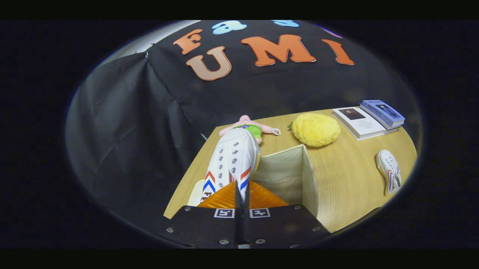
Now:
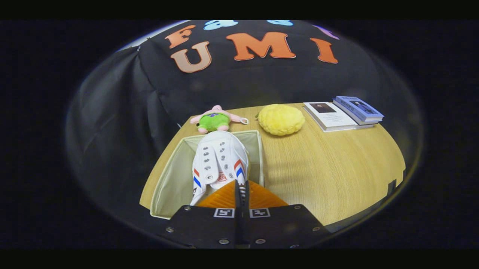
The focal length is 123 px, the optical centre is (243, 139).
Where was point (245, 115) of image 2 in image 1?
[275, 125]
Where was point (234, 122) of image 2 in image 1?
[266, 133]
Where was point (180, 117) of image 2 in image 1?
[204, 127]
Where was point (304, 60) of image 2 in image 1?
[323, 63]
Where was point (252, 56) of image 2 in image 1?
[273, 61]
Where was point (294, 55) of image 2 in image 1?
[314, 58]
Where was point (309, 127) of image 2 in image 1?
[343, 135]
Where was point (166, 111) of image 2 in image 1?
[188, 122]
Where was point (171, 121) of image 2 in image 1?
[194, 131]
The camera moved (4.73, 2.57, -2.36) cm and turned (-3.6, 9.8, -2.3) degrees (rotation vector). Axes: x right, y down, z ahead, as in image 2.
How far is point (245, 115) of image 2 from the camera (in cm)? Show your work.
Same point in image 1: (275, 125)
Lens distortion: small
Without the rotation = (275, 125) rotated by (3.6, -9.8, 2.3) degrees = (254, 118)
Parallax in x = 254 - 245 = 9 px, too small to triangulate
Depth ≈ 60.5 cm
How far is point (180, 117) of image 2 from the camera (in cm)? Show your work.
Same point in image 1: (204, 127)
Lens distortion: too large to triangulate
Depth ≈ 88.8 cm
